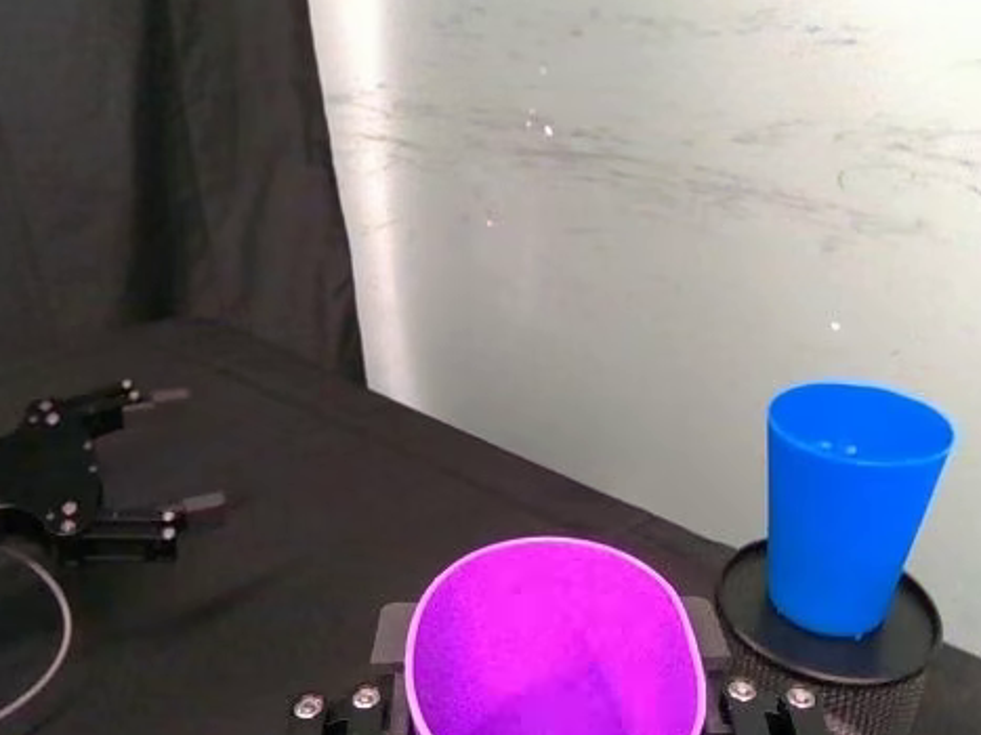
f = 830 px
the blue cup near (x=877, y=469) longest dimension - 0.094 m.
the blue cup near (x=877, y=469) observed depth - 0.269 m.
